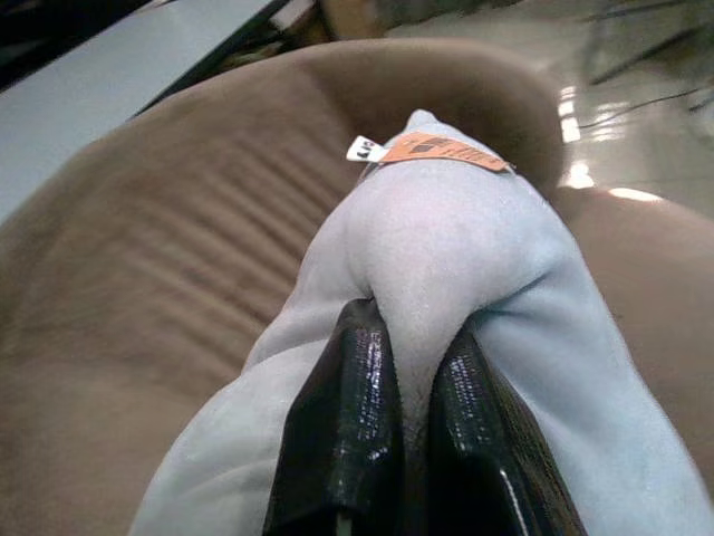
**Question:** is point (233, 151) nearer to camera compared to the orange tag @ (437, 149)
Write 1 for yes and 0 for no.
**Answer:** 0

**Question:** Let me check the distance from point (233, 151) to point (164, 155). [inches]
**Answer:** About 2.7 in apart.

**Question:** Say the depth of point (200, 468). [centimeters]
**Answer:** Its depth is about 10.6 cm.

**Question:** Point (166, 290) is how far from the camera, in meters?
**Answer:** Roughly 0.399 m from the viewpoint.

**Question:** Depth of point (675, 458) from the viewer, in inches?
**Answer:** Roughly 4.2 in.

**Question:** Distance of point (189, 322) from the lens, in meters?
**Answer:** It's 0.393 m away.

